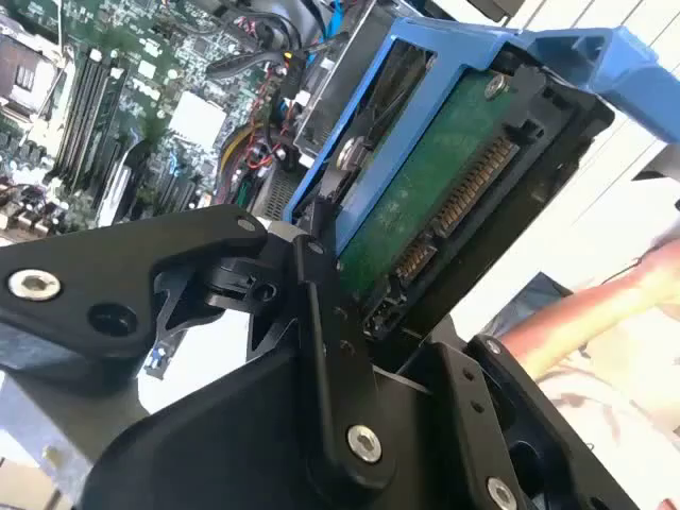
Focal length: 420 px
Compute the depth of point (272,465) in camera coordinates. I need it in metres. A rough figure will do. Roughly 0.06 metres.
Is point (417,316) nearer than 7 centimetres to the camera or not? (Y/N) N.
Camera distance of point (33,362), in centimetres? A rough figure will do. Roughly 6 centimetres.
